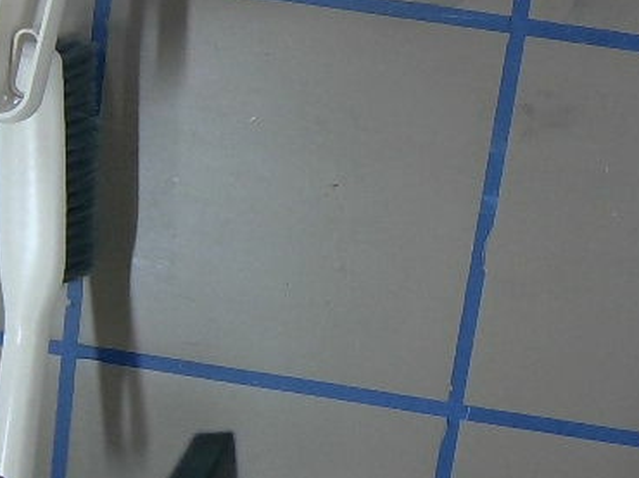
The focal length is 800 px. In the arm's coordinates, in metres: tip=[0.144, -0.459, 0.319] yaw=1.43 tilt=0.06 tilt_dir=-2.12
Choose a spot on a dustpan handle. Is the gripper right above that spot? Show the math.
Dustpan handle: at (14, 59)
Spot straight below the gripper: (470, 217)
Offset right in the picture ≈ -0.222 m
Offset up in the picture ≈ 0.095 m
Picture right, in the arm's axes = (cos(yaw), sin(yaw)) = (cos(1.43), sin(1.43)) = (0.140, 0.990)
Picture up, in the arm's axes = (-sin(yaw), cos(yaw)) = (-0.990, 0.140)
Move = offset right × picture right + offset up × picture up = -0.222 × (0.140, 0.990) + 0.095 × (-0.990, 0.140) = (-0.125, -0.206) m
New position = tip + move = (0.144, -0.459) + (-0.125, -0.206) = (0.019, -0.665) m
Length of the move = √((-0.125)² + (-0.206)²) = 0.241 m
Lined up (within 0.02 m)? 0.241 ≥ 0.02, so no
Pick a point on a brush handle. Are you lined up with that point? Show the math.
Brush handle: at (30, 159)
Spot straight below the gripper: (470, 217)
Offset right in the picture ≈ -0.236 m
Offset up in the picture ≈ 0.043 m
Picture right, in the arm's axes = (cos(yaw), sin(yaw)) = (cos(1.43), sin(1.43)) = (0.140, 0.990)
Picture up, in the arm's axes = (-sin(yaw), cos(yaw)) = (-0.990, 0.140)
Move = offset right × picture right + offset up × picture up = -0.236 × (0.140, 0.990) + 0.043 × (-0.990, 0.140) = (-0.076, -0.228) m
New position = tip + move = (0.144, -0.459) + (-0.076, -0.228) = (0.068, -0.687) m
Length of the move = √((-0.076)² + (-0.228)²) = 0.240 m
Lined up (within 0.02 m)? 0.240 ≥ 0.02, so no
